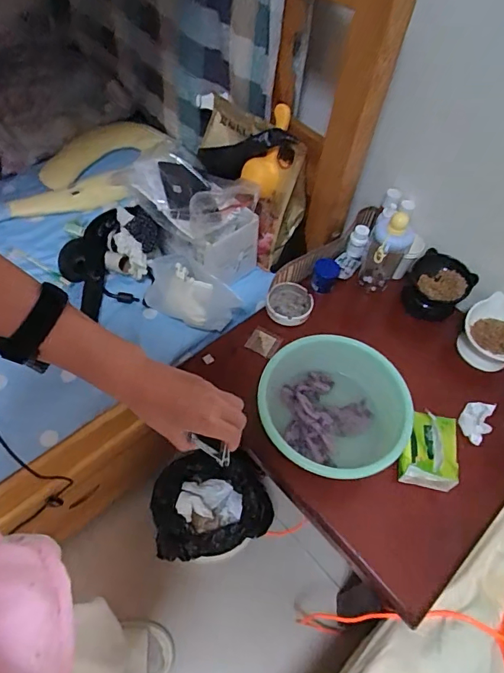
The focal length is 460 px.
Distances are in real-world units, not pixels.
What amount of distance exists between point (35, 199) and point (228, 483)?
2.796ft

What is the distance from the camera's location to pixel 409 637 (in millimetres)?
717

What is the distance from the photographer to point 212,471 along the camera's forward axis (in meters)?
1.008

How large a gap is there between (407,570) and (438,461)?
18.0cm

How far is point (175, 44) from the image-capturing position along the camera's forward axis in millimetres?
1037

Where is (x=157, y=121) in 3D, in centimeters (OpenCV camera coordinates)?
(-26.2, -59.7, 126.5)

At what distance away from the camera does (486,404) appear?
86.2 centimetres

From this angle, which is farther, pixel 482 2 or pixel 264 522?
pixel 264 522

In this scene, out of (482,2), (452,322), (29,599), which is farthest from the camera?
(452,322)

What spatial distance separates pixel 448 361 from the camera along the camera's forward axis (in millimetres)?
947

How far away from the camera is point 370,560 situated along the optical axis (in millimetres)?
741

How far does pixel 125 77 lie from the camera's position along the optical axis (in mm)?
1261

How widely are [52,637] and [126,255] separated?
801 millimetres

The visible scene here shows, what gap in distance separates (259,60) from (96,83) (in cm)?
71.8

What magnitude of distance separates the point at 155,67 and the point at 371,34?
626mm

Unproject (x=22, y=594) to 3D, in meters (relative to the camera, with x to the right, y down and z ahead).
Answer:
(-0.144, 0.161, 0.285)

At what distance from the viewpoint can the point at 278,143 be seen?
89.6cm

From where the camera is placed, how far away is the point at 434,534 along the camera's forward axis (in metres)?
0.753

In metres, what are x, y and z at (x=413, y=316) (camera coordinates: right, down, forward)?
(0.360, -0.045, 1.013)

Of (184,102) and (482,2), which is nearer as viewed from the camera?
(482,2)

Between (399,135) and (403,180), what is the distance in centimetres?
8.8

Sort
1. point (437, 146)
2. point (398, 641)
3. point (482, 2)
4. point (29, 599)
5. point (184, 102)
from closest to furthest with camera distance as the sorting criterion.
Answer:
point (29, 599) < point (482, 2) < point (398, 641) < point (437, 146) < point (184, 102)

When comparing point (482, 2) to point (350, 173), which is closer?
point (482, 2)
